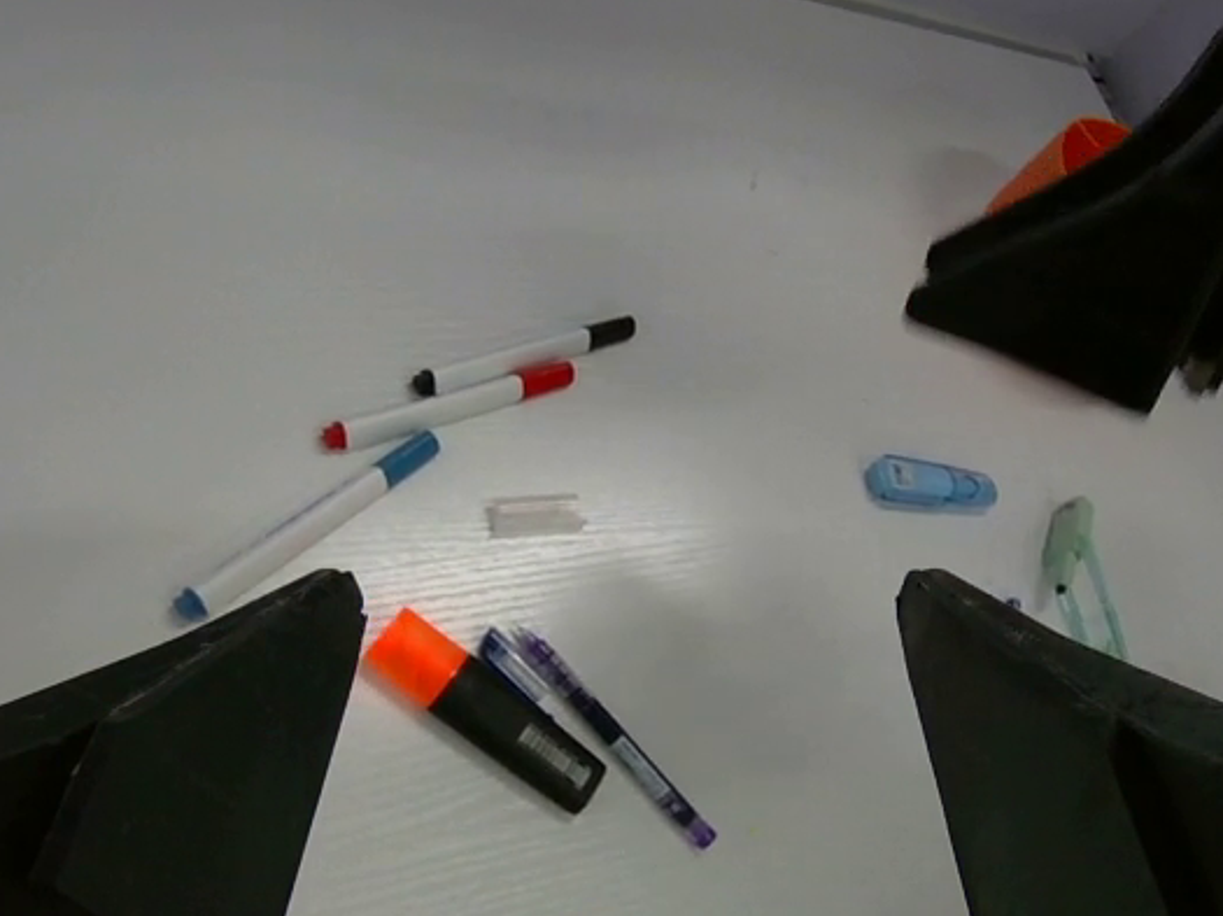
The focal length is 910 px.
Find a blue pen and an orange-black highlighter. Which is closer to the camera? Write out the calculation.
Blue pen: pixel (406, 460), depth: about 38.5 cm
Orange-black highlighter: pixel (427, 665), depth: about 34.9 cm
Comparison: 34.9 < 38.5
Closer to the camera: orange-black highlighter
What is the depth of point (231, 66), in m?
0.44
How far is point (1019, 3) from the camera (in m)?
0.82
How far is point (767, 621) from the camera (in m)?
0.44
